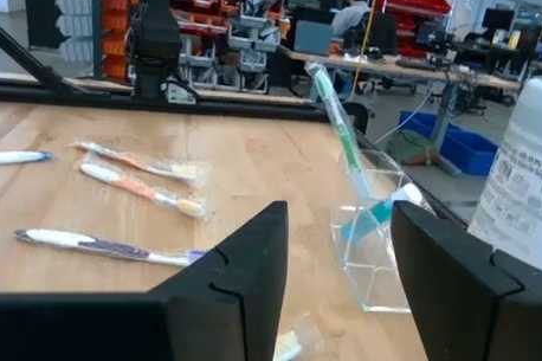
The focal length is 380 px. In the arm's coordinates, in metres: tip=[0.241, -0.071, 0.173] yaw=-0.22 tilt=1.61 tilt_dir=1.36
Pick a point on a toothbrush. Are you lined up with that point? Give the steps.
Toothbrush: at (59, 238)
Spot straight below the gripper: below the picture
Offset right in the picture ≈ -0.199 m
Offset up in the picture ≈ 0.191 m
Picture right, in the arm's axes = (cos(yaw), sin(yaw)) = (cos(-0.22), sin(-0.22)) = (0.976, -0.218)
Picture up, in the arm's axes = (-sin(yaw), cos(yaw)) = (0.218, 0.976)
Move = offset right × picture right + offset up × picture up = -0.199 × (0.976, -0.218) + 0.191 × (0.218, 0.976) = (-0.153, 0.230) m
Target = tip + move = (0.241, -0.071) + (-0.153, 0.230) = (0.088, 0.159) m
Distance to move = √((-0.153)² + 0.230²) = 0.276 m
Lined up (within 0.02 m)? 0.276 ≥ 0.02, so no
